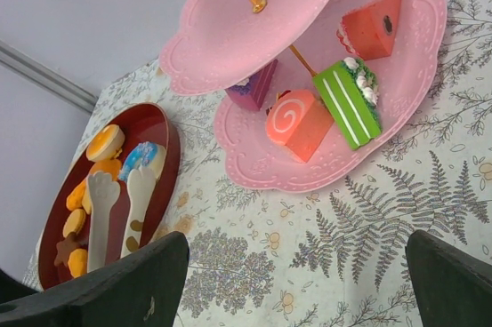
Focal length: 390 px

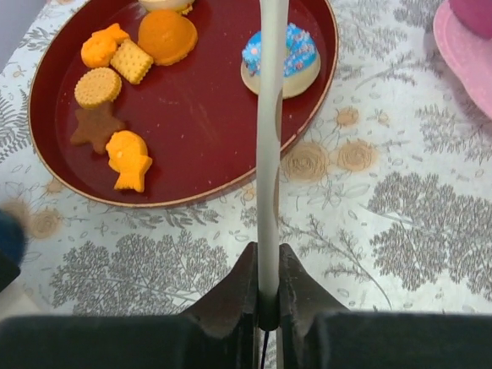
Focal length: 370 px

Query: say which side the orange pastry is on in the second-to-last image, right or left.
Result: Left
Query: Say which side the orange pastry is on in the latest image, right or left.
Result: Left
